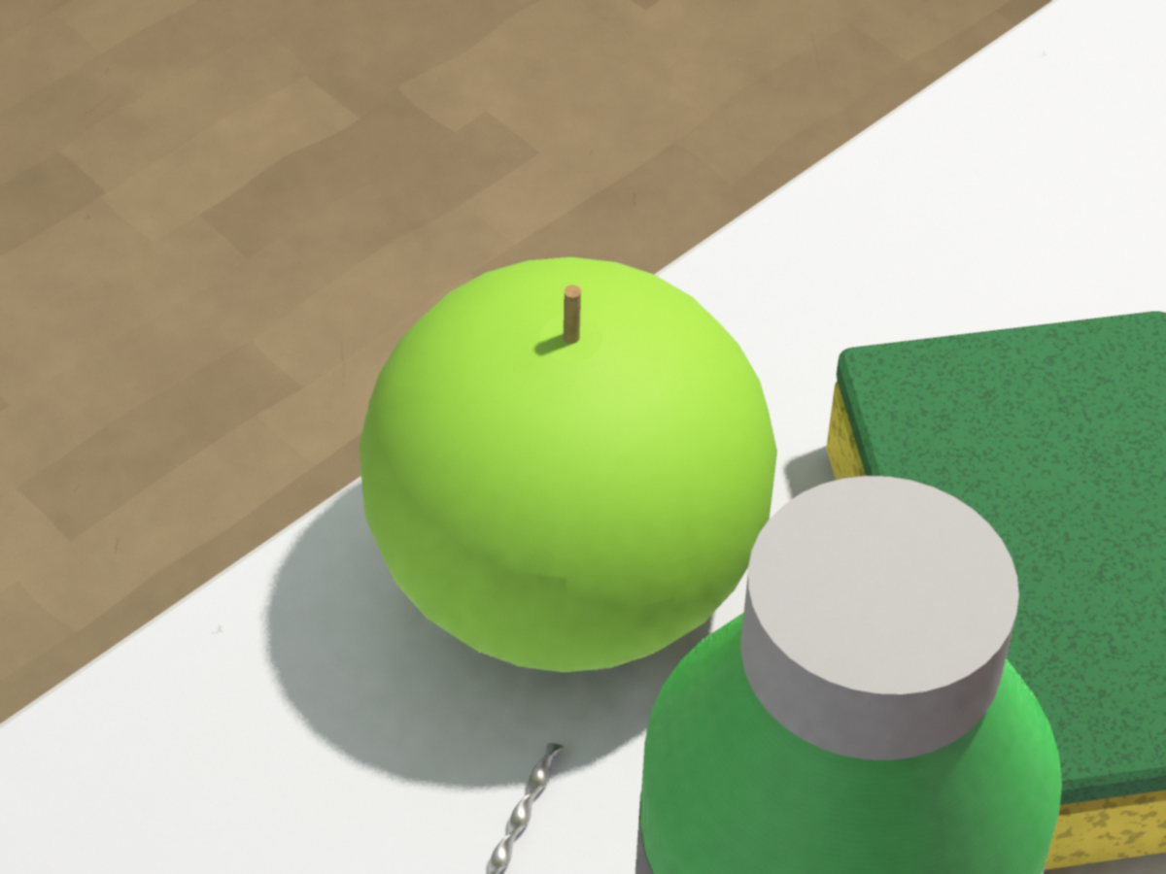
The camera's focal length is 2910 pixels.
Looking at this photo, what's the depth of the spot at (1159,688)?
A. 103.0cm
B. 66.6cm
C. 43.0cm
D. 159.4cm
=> C
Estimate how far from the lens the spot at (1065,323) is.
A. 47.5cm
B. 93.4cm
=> A
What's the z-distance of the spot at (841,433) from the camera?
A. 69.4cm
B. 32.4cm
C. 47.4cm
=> C
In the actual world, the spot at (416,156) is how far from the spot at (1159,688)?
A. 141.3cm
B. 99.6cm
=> A
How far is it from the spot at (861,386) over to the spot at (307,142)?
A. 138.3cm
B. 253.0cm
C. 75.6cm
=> A
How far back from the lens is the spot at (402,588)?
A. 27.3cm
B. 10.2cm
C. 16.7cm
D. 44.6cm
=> D
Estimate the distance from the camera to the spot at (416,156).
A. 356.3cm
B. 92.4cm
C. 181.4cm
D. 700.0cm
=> C
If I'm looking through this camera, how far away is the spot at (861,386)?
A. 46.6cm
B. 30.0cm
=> A
